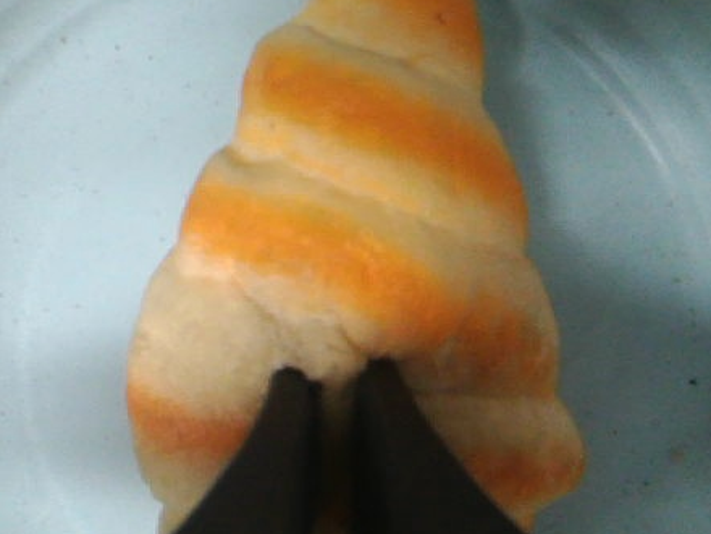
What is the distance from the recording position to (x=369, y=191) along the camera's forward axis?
124mm

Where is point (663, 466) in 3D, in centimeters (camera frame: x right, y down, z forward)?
(6.3, 4.0, 16.6)

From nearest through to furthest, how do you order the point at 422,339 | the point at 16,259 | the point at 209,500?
1. the point at 209,500
2. the point at 422,339
3. the point at 16,259

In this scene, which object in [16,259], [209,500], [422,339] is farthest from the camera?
[16,259]

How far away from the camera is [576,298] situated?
0.543 ft

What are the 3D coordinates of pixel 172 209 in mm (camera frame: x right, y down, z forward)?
(-37, -12, 159)

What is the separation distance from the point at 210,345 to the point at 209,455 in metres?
0.016

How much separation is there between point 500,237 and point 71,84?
0.293 feet

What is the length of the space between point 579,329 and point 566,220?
22 mm

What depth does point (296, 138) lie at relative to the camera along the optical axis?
0.415 ft

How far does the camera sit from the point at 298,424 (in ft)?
0.317

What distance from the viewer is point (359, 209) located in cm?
12.2

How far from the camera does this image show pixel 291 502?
8.1cm

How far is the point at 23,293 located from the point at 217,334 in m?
0.057

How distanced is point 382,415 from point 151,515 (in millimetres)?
82

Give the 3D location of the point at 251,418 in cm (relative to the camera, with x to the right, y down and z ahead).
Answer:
(-1.5, 2.2, 11.7)

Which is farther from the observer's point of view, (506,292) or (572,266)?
(572,266)

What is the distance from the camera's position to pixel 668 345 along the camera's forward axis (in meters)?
0.166

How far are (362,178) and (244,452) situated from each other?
0.050 meters

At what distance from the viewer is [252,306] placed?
0.396ft

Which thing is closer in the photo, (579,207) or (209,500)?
(209,500)

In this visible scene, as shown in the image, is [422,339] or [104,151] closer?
[422,339]

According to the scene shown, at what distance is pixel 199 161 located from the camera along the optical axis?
15.9 cm
